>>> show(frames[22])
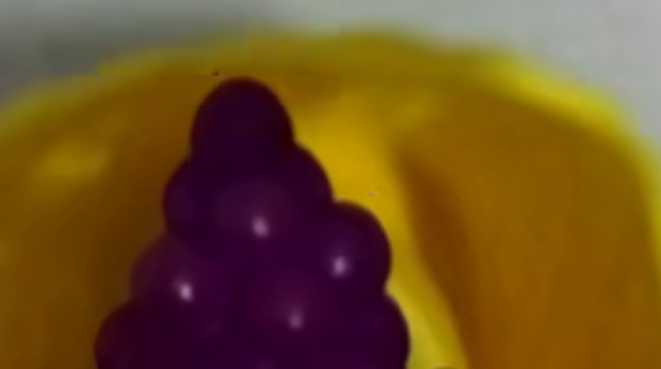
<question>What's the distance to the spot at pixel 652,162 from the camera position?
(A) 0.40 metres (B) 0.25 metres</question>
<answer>(B)</answer>
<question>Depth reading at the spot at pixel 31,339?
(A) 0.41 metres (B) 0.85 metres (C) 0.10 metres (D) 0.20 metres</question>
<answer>(D)</answer>
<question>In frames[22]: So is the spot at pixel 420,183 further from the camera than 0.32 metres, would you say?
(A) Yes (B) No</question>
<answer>(B)</answer>
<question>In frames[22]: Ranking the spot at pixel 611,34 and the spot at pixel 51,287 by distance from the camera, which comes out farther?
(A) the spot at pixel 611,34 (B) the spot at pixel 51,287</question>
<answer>(A)</answer>
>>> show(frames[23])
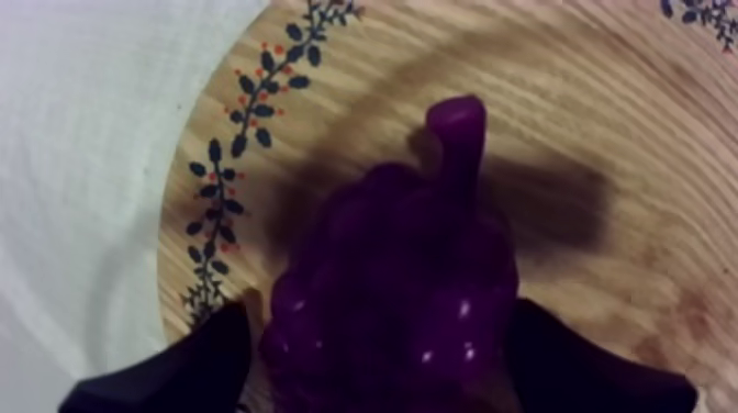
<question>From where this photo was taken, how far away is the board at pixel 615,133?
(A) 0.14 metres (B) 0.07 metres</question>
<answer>(A)</answer>
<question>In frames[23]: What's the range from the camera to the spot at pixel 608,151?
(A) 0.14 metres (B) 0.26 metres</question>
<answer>(A)</answer>
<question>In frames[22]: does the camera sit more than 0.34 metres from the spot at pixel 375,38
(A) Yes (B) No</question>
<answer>(B)</answer>
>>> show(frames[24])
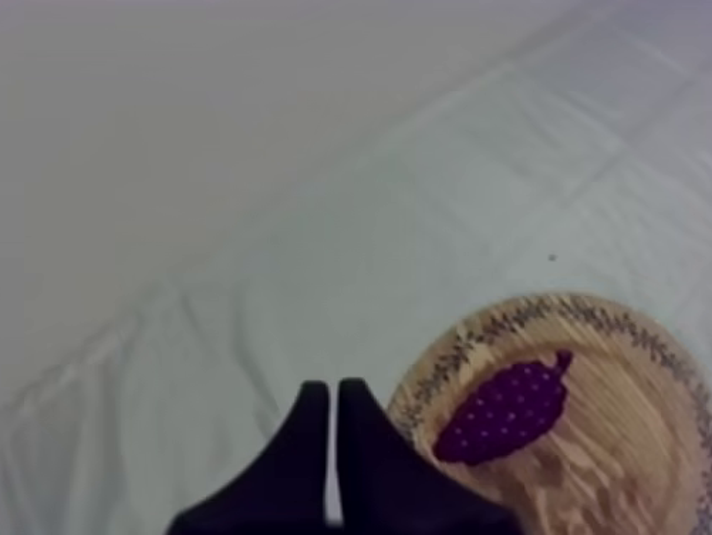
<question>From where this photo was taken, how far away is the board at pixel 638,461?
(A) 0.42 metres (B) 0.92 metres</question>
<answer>(A)</answer>
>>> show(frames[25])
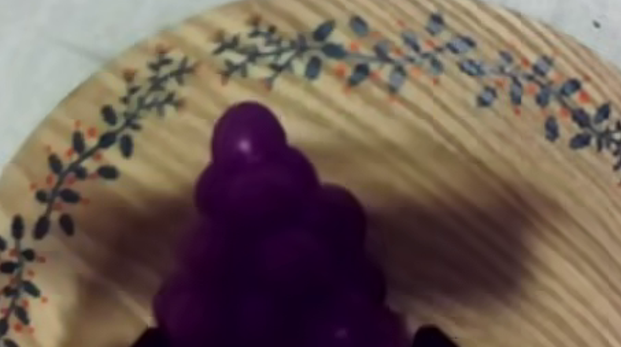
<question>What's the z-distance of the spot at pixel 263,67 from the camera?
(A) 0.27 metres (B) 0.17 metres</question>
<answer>(B)</answer>
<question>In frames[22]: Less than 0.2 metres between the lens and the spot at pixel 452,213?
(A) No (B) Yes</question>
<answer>(A)</answer>
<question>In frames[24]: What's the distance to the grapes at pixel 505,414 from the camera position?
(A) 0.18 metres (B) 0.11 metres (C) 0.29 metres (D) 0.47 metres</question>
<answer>(D)</answer>
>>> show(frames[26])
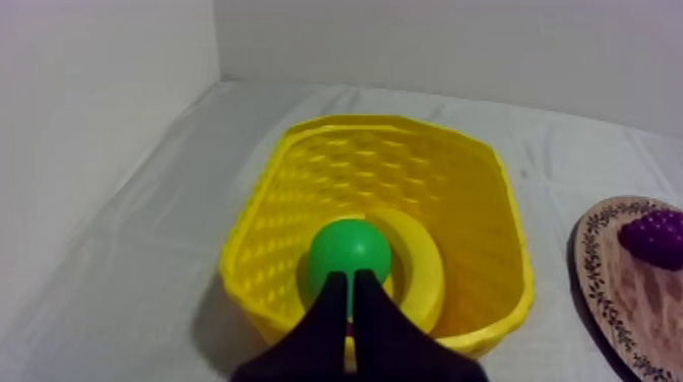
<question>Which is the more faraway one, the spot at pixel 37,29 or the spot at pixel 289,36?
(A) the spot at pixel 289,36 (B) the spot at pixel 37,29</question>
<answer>(A)</answer>
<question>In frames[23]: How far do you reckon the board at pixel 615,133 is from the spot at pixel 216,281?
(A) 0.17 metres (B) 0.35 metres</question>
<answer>(A)</answer>
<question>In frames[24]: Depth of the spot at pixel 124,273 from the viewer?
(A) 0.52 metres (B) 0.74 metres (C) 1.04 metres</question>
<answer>(A)</answer>
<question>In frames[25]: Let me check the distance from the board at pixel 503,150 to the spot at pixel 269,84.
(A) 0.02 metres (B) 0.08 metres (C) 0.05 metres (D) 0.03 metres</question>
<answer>(B)</answer>
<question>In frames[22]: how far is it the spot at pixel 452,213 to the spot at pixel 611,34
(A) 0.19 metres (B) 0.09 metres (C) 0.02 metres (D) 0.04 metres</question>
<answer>(B)</answer>
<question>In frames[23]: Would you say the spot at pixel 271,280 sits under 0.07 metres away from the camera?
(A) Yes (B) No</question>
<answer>(B)</answer>
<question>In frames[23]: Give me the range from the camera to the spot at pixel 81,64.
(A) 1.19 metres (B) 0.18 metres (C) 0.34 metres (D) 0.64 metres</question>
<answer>(B)</answer>
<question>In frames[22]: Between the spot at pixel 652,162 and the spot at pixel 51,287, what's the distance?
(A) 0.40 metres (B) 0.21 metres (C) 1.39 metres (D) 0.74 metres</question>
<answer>(B)</answer>
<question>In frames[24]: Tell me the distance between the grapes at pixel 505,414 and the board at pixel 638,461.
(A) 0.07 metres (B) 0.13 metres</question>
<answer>(B)</answer>
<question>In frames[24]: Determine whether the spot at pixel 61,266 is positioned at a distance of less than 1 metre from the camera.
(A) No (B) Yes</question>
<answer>(B)</answer>
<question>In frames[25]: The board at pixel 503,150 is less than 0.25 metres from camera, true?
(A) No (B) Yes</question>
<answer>(B)</answer>
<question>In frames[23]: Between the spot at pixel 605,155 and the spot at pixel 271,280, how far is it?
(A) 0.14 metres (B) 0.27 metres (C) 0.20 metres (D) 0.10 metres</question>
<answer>(A)</answer>
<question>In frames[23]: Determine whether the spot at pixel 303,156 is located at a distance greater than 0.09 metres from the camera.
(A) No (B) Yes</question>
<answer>(B)</answer>
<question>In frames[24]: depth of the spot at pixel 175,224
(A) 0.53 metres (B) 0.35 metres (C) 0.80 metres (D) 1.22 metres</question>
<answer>(A)</answer>
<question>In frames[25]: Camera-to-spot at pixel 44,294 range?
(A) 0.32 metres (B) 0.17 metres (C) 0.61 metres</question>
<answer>(B)</answer>
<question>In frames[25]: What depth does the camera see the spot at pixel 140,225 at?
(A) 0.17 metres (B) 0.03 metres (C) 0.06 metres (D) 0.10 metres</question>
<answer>(A)</answer>
